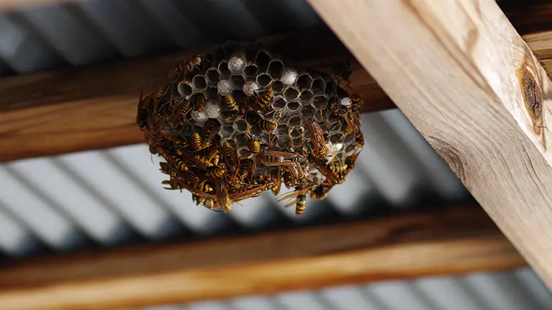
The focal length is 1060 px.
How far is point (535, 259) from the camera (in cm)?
53.1
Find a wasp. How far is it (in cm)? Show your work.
Location: (250, 192)
Endpoints: (232, 200), (271, 184)
Apparent span = √((271 − 232)² + (200 − 184)²) = 42 px
True span ≈ 1.9 cm
Distance = focal length × true span / apparent span = 1060 × 1.9 / 42 = 48.0 cm
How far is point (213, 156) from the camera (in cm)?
47.0
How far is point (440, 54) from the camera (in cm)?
37.4
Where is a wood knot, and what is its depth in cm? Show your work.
Location: (532, 99)
Endpoints: (525, 60), (545, 148)
Apparent span = √((545 − 525)² + (148 − 60)²) = 90 px
True span ≈ 3.6 cm
Distance = focal length × true span / apparent span = 1060 × 3.6 / 90 = 42.4 cm
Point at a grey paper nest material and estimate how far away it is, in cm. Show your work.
Location: (251, 128)
Endpoints: (137, 117), (361, 137)
Apparent span = √((361 − 137)² + (137 − 117)²) = 225 px
True span ≈ 10.0 cm
Distance = focal length × true span / apparent span = 1060 × 10.0 / 225 = 47.1 cm
